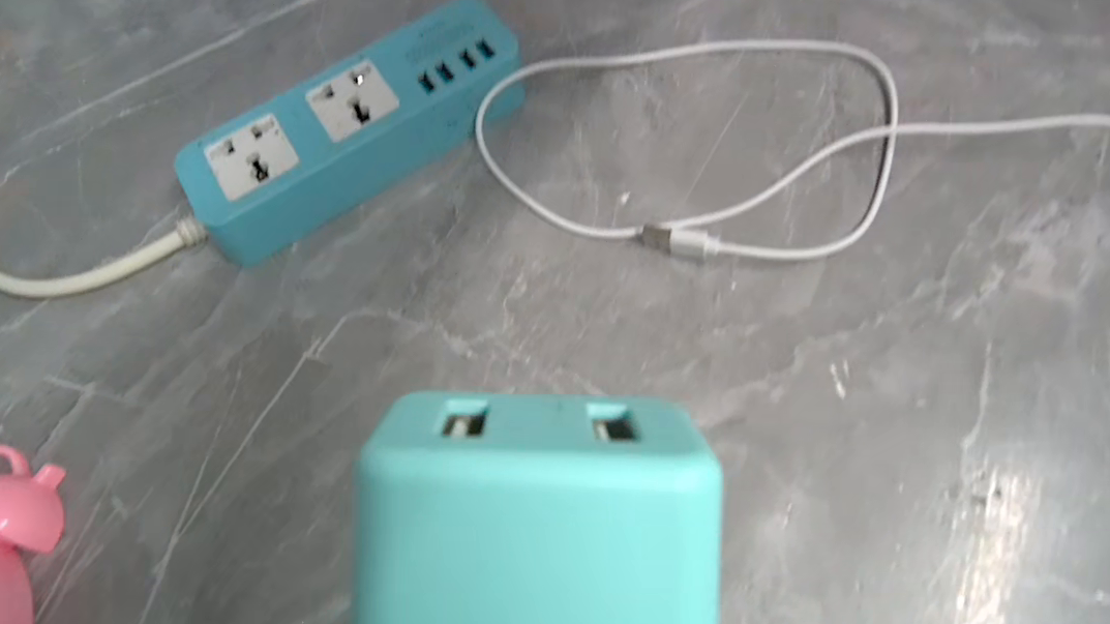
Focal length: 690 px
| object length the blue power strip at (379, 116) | 6.3 inches |
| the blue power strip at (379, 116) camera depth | 12.2 inches |
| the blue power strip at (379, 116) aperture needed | 2.3 inches |
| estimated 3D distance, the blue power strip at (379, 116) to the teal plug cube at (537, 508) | 10.5 inches |
